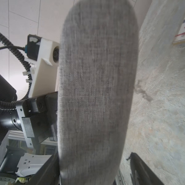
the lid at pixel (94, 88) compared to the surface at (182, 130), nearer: the lid at pixel (94, 88)
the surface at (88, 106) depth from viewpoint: 0.061 metres
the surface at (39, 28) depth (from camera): 0.511 metres
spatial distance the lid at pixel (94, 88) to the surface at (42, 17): 0.588 metres
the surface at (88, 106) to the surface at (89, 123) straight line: 0.010 metres
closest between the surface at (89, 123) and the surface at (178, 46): the surface at (89, 123)
